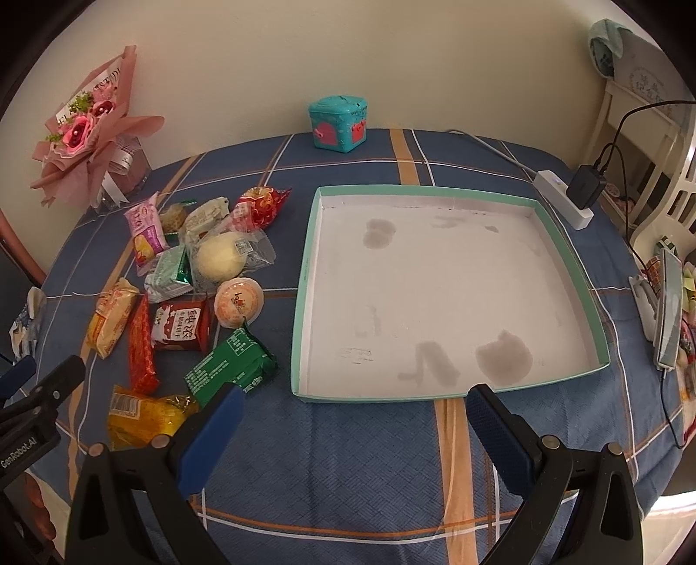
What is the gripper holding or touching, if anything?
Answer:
Nothing
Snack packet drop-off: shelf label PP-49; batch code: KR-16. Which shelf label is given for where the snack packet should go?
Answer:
The snack packet should go to shelf label PP-49.
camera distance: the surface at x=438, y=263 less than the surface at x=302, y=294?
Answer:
no
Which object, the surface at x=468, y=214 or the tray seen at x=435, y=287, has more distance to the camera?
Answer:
the surface at x=468, y=214
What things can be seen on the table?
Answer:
Snack packets, shallow box, bouquet, teal container, power strip
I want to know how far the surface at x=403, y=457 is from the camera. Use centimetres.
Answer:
16.9 centimeters
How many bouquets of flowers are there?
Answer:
There is one bouquet of flowers.
